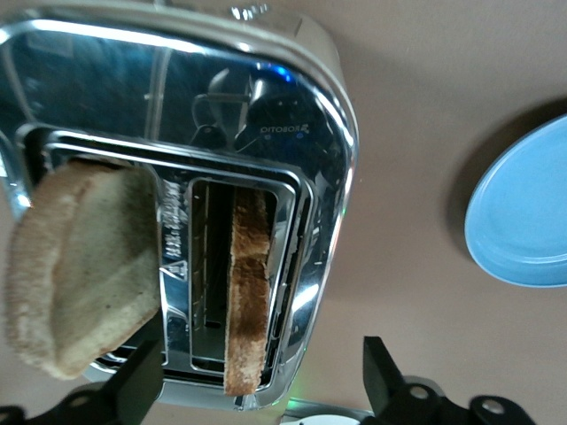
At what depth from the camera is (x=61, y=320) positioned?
0.439 feet

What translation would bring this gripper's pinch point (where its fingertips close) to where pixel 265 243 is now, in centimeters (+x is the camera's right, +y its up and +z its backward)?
(0.1, 5.0, 1.1)

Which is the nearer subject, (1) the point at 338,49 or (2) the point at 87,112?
(2) the point at 87,112

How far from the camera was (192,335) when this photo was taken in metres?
0.202

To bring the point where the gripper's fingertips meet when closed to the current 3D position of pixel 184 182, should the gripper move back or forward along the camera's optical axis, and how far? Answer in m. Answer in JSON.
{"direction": "back", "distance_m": 0.024}

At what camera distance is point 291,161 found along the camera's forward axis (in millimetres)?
131

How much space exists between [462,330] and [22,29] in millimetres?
512

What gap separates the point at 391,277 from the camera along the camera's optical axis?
0.405 meters

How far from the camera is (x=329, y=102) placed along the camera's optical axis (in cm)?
11.9

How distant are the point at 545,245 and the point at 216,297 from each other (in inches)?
13.77

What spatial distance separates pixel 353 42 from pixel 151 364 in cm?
26.1

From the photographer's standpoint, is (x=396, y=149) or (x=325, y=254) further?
(x=396, y=149)

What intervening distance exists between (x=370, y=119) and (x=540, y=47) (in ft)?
0.446

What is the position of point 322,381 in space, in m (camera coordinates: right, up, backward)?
(0.056, -0.259, -0.537)

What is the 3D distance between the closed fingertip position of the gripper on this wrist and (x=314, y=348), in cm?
35.3

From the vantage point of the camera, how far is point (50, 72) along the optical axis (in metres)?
0.118

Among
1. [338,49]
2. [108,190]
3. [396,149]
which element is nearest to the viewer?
[108,190]

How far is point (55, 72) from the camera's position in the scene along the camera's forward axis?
0.386 ft

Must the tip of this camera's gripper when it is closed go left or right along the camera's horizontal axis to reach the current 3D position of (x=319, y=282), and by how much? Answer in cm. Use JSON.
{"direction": "right", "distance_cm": 2.7}

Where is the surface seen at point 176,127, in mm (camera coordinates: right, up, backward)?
(-40, 32, -125)

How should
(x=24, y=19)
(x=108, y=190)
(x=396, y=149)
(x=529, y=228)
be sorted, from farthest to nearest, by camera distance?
(x=529, y=228) → (x=396, y=149) → (x=108, y=190) → (x=24, y=19)

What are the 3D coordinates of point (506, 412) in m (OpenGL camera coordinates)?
(0.060, -0.053, -0.093)

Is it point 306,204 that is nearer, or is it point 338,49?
point 306,204

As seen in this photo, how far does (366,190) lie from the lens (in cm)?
34.3

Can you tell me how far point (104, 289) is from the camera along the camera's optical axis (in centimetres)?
15.3

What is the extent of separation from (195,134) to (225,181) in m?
0.022

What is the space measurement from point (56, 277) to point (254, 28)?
11.5cm
